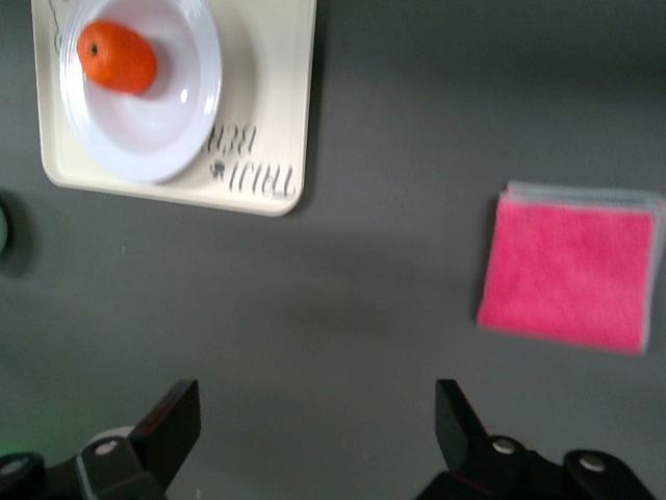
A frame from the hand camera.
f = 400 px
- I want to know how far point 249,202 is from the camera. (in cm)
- 42.5 centimetres
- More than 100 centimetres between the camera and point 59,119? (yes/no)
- no
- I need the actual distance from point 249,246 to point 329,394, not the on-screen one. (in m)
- 0.181 metres
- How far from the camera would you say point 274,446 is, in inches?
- 18.5 inches
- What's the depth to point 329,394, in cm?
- 43.0 centimetres
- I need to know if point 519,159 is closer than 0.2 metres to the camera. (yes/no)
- no
